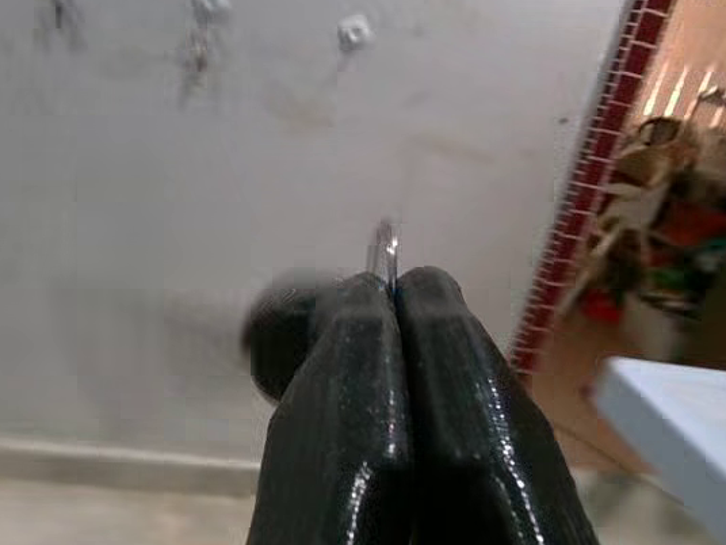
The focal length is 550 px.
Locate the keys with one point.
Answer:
(385, 248)

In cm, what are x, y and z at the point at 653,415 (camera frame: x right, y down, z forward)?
(21.0, 10.3, 40.9)

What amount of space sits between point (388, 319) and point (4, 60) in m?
1.013

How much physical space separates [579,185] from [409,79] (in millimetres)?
384

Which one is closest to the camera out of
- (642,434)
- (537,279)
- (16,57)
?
(642,434)

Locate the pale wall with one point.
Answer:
(176,213)

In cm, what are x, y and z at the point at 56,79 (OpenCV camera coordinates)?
(-49.7, -31.3, 85.3)

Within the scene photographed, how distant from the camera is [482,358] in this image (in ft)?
0.223

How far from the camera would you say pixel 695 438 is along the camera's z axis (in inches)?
15.07

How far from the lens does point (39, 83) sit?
2.793 feet

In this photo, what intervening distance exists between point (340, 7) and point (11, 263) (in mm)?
714

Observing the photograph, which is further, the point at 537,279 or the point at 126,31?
the point at 537,279

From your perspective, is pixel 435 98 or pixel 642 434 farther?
pixel 435 98

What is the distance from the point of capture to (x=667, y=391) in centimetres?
44.1

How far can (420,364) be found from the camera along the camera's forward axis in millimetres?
69

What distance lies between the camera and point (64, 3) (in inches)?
32.63

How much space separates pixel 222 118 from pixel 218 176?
0.324ft

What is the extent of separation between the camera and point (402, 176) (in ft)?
3.261

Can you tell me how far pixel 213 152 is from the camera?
0.924 meters
